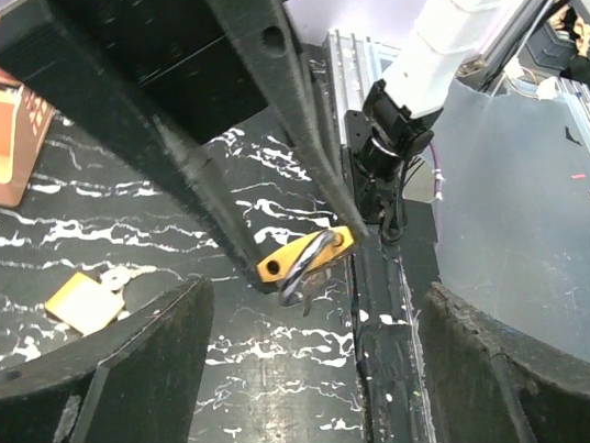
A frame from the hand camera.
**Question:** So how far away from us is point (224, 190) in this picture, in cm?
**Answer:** Its depth is about 19.5cm.

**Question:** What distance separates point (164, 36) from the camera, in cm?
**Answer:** 16.5cm or so.

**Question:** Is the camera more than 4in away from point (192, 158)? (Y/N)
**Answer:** Y

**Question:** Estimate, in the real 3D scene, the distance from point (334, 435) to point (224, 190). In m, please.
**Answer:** Around 0.357m.

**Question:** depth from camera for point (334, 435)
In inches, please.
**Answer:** 18.3in, roughly.

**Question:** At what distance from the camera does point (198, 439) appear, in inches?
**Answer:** I'd say 17.0in.

